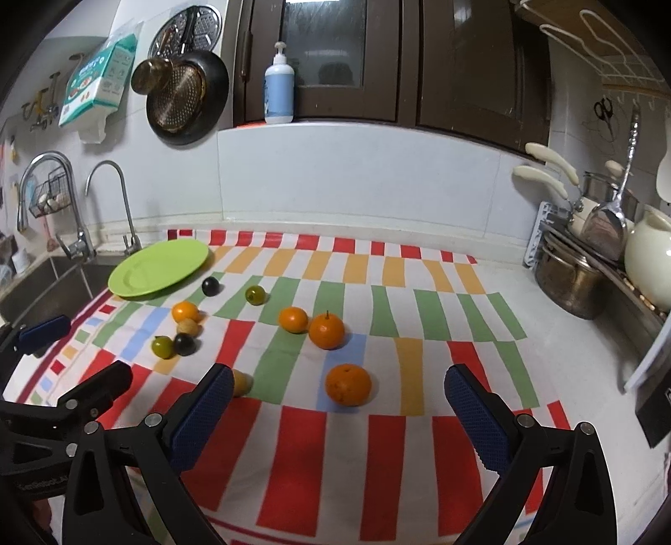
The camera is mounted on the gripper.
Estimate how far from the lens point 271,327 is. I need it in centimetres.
30.9
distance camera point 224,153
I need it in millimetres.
447
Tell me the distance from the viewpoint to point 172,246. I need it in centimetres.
47.1
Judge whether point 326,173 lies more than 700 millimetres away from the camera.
no
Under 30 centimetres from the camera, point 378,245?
no
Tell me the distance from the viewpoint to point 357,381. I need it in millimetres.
210
